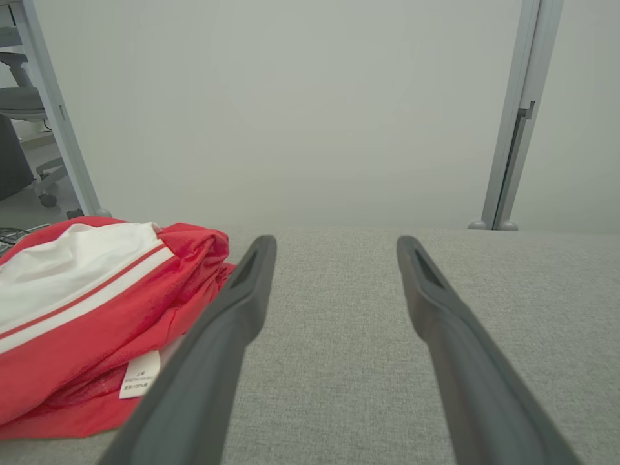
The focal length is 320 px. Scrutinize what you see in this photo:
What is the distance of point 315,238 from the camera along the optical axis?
42.9 cm

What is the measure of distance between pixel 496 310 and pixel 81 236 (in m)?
0.370

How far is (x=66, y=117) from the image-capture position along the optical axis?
78.7 cm

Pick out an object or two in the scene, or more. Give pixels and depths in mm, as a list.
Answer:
- red-and-white garment [55, 322]: 237 mm
- grey table [580, 336]: 229 mm

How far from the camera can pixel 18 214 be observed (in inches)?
59.45

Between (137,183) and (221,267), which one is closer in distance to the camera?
(221,267)

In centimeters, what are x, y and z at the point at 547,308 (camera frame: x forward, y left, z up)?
(26.0, -21.3, -6.9)

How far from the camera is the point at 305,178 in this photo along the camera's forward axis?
73.0 centimetres

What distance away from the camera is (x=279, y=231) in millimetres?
460

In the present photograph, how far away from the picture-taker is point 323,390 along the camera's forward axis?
0.222 metres

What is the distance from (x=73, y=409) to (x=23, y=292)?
9.1 centimetres

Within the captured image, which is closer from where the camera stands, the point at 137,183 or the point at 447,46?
the point at 447,46

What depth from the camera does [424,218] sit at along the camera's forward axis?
71.0 centimetres

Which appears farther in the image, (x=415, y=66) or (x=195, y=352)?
(x=415, y=66)

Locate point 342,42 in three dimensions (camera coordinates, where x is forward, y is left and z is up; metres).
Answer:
(0.582, -0.061, 0.361)

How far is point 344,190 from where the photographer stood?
0.722 m

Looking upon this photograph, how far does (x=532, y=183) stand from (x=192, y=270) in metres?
0.687

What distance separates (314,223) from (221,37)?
433mm
